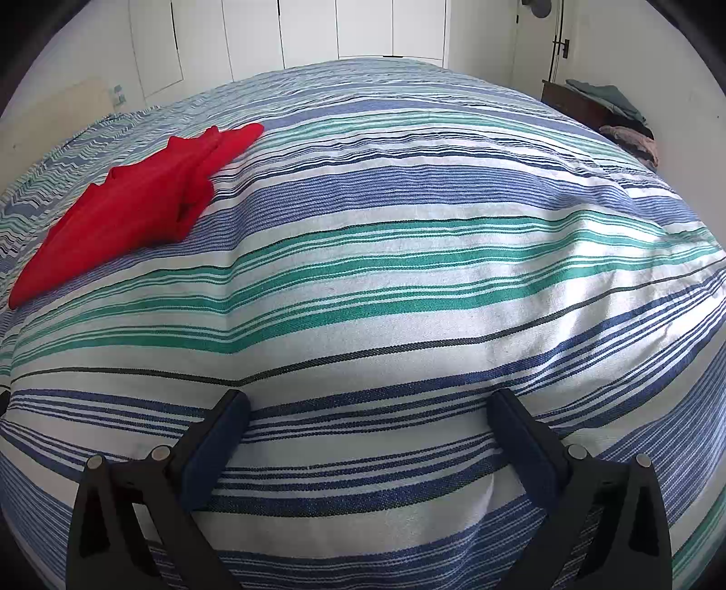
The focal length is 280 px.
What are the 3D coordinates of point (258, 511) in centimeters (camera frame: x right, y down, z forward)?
(-3.4, 6.4, 6.8)

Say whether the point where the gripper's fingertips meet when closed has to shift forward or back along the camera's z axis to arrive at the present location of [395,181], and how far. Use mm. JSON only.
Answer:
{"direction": "forward", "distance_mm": 27}

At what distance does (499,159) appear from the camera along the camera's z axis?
18.0 centimetres

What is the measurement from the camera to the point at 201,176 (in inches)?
6.91

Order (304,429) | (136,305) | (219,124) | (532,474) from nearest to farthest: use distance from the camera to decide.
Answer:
(532,474) < (304,429) < (136,305) < (219,124)

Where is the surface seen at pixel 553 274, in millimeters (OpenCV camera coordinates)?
(91, -18, 111)

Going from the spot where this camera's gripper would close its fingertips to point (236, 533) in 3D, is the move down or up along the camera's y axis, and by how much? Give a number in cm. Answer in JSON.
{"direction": "down", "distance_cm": 3.6}

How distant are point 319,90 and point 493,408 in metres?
0.525

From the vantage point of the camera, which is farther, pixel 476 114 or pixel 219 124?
pixel 219 124

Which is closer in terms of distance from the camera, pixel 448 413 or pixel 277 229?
pixel 448 413

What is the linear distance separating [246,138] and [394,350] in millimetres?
257

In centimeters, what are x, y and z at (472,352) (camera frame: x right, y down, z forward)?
(3.9, 1.5, 9.6)

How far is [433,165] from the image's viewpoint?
0.555 ft

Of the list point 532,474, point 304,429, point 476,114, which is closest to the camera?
point 532,474

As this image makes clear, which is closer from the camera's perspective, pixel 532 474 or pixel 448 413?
pixel 532 474

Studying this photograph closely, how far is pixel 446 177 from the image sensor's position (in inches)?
6.27

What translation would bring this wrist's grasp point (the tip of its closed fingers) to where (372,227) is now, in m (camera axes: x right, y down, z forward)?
(0.002, -0.077, 0.001)

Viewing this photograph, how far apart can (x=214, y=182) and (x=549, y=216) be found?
0.249 metres

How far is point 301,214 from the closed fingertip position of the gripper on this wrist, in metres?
0.096

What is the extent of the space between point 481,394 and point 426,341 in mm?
28

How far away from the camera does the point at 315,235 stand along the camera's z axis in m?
0.129

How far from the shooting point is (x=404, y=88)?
0.350 metres

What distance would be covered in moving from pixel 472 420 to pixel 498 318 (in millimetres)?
42

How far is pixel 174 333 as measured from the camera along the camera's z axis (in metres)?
0.102

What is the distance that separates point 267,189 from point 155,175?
0.113m

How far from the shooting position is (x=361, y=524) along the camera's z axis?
0.212 feet

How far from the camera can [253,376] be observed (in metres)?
0.095
